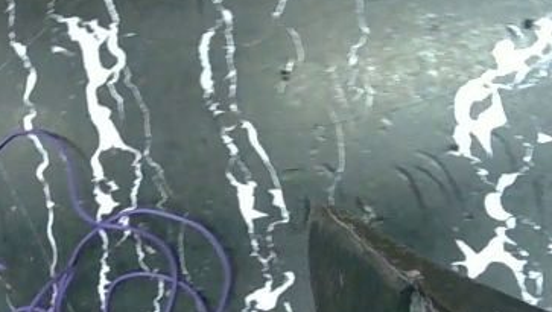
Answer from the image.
Quick one: pixel (522, 251) or pixel (3, 119), which is farther out from the camera?

pixel (3, 119)

How far from pixel (32, 117) is pixel (107, 241)? Give it in centimetres. Digits only.

6.8

Pixel (469, 19) from pixel (3, 119), distance? Give it in centimetres. Digits only.

20.6

Say the depth of pixel (460, 241). Give it in centimetres. Digits only.

25.5

I need the depth offset of pixel (32, 117) relative to pixel (469, 19), please. Give it in centimetres. Digits only.

4.2

Determine whether pixel (107, 241) is positioned at a distance of less than 60 cm from the camera. Write 1 for yes and 0 for no.

1

